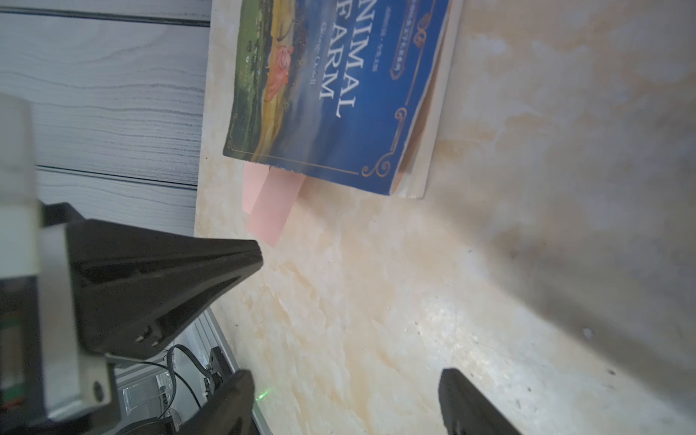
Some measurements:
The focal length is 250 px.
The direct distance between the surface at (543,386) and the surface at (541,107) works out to 10.8 cm.
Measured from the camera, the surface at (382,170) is 13.2 cm away.
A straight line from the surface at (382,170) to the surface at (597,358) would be 11.1 cm long.
